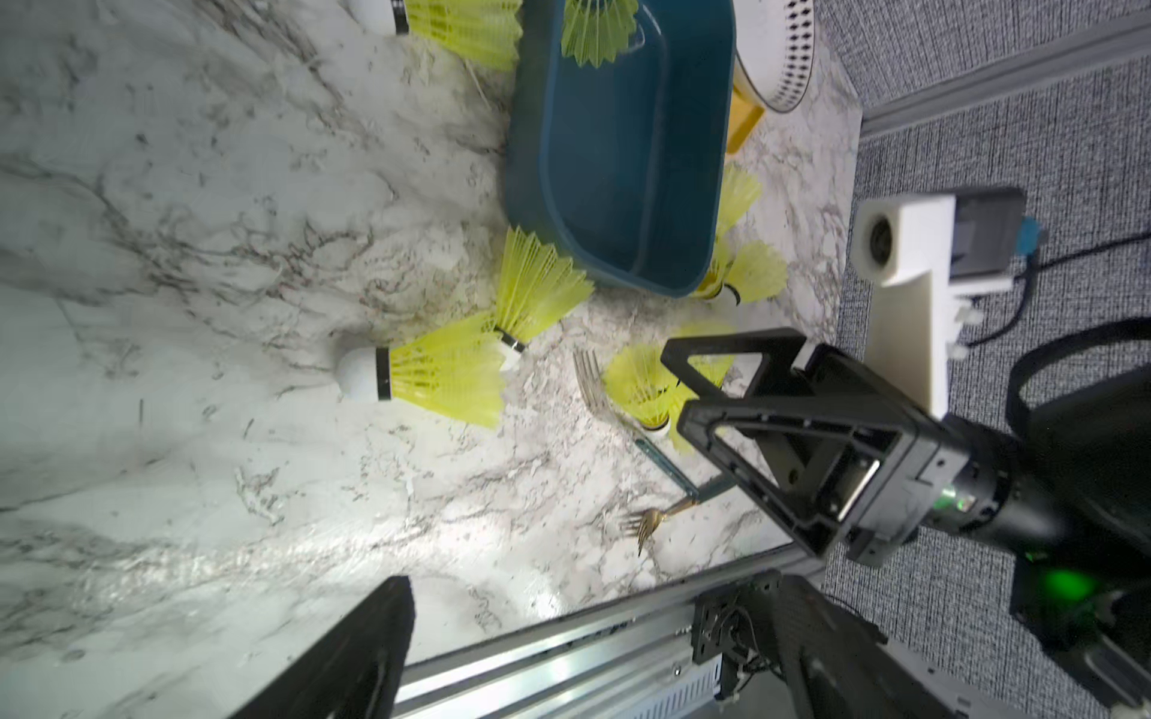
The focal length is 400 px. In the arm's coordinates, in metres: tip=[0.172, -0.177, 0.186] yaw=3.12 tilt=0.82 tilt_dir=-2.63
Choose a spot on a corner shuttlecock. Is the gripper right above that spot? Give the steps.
Corner shuttlecock: pixel (589, 33)
Going straight down, the gripper lands at: (375, 443)
Error right in the image ≈ 0.147 m
Error up in the image ≈ 0.253 m
Image right, in the arm's axes = (cos(yaw), sin(yaw)) = (cos(3.12), sin(3.12)) = (-1.000, 0.022)
Image up, in the arm's axes = (-sin(yaw), cos(yaw)) = (-0.022, -1.000)
Move = error right * image right + error up * image up = 0.147 * (-1.000, 0.022) + 0.253 * (-0.022, -1.000) = (-0.153, -0.250) m
Target = tip + move = (0.172, -0.177) + (-0.153, -0.250) = (0.019, -0.427) m
Distance to move = sqrt((-0.153)^2 + (-0.250)^2) = 0.293 m
Lined up (within 0.02 m)? 0.293 >= 0.02, so no
